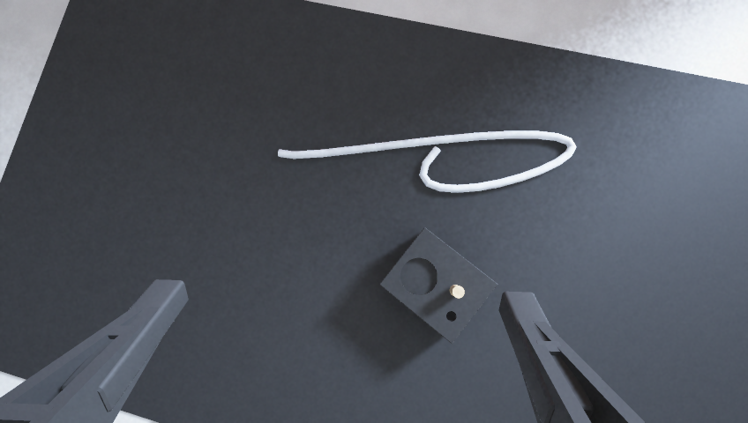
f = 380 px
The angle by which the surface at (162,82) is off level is 0 deg.
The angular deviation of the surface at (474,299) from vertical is 90 deg.
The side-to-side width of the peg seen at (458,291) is 8mm.
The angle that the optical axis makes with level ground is 81 deg.
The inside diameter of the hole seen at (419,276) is 26mm.
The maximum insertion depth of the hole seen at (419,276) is 4mm.
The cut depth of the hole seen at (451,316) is 6mm.
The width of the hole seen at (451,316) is 7mm.
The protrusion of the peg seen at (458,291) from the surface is 15mm.
